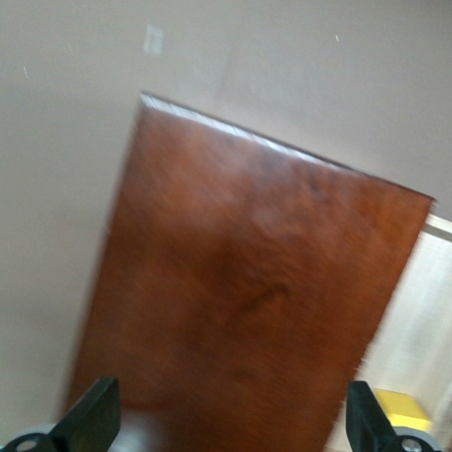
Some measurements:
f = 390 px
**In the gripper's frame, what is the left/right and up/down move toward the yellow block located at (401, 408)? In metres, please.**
0.174 metres to the right / 0.149 metres down

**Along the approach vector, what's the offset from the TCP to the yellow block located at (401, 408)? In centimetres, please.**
~26.2 centimetres

